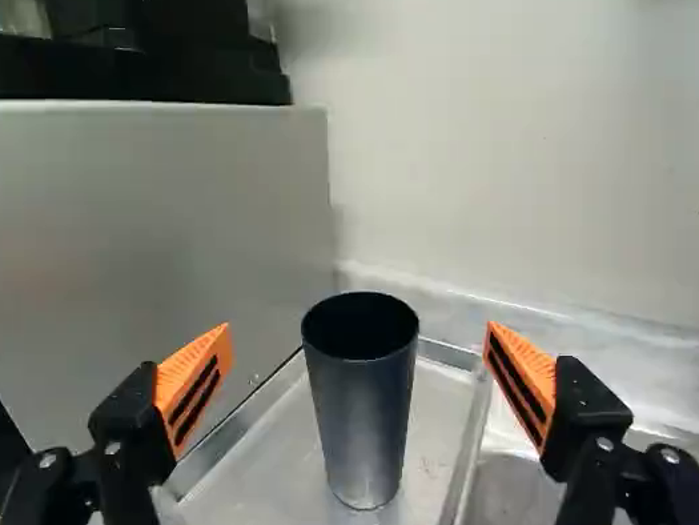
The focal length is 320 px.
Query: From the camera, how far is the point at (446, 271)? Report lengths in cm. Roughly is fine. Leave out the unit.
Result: 46
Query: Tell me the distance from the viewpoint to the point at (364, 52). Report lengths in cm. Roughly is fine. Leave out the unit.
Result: 40
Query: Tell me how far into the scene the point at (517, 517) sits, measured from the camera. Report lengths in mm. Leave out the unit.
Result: 289
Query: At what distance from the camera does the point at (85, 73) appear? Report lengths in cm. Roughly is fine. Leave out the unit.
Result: 21
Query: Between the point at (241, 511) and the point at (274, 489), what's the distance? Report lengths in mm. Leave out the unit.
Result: 30
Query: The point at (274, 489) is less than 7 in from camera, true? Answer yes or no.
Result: no
